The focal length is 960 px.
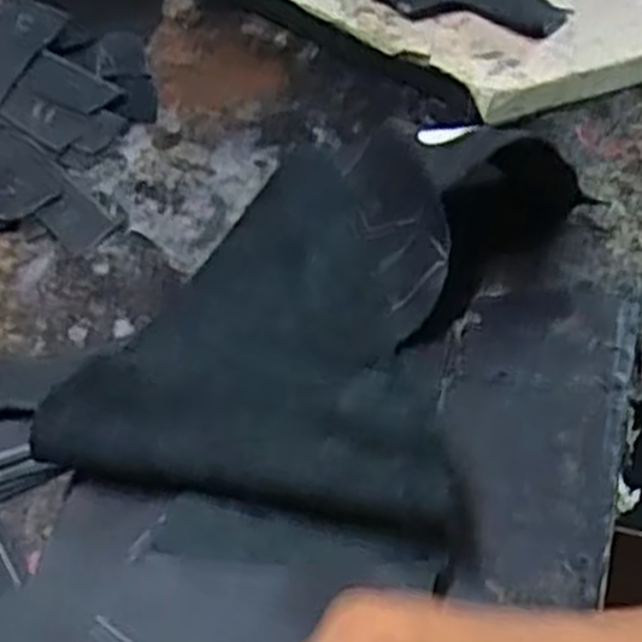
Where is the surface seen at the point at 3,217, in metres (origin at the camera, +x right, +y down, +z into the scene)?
(-0.157, -0.048, 0.515)

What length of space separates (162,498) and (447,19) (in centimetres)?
35.8

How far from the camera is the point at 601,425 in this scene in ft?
1.316

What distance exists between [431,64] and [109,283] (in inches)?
8.78

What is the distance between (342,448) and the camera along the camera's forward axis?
343mm

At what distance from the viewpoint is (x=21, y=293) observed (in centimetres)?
48.1

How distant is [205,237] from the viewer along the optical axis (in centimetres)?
50.1

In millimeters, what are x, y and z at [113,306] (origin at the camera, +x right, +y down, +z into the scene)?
(-96, -4, 469)

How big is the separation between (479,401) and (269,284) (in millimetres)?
109

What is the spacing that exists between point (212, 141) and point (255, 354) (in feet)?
0.622

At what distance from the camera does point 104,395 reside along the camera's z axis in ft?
1.186

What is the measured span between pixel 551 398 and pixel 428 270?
81 millimetres

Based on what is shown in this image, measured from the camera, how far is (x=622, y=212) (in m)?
0.499

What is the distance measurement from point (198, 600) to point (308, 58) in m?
0.386

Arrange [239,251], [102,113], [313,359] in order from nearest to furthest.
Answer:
[313,359] < [239,251] < [102,113]

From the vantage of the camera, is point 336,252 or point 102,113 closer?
point 336,252

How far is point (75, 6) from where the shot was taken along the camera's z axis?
0.691 meters

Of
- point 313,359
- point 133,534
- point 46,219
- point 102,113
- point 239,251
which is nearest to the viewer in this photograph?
point 133,534

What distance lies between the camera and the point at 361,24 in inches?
23.50

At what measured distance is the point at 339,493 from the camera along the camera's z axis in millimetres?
342

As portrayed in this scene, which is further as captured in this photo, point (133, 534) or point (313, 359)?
point (313, 359)

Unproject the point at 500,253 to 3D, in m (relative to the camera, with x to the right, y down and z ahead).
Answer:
(0.088, -0.032, 0.476)
